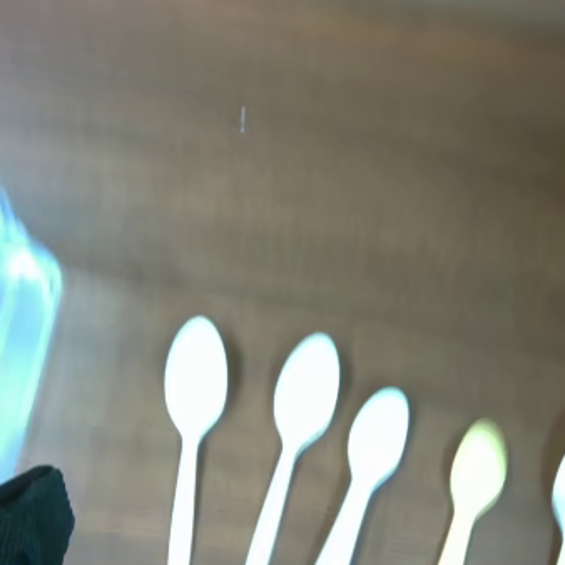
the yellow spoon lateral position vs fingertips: right by 3.5 inches
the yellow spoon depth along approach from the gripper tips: 7.4 inches
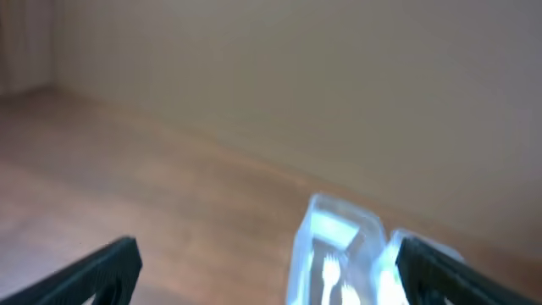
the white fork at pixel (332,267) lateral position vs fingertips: right by 4.2 inches
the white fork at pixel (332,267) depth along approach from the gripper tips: 10.7 inches
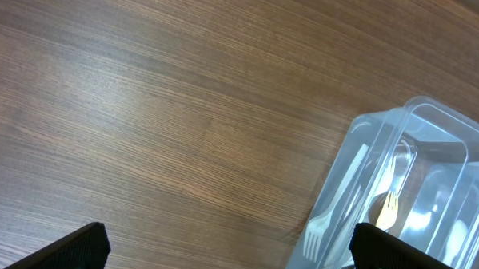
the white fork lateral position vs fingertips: right by 4.5 inches
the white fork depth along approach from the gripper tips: 7.6 inches
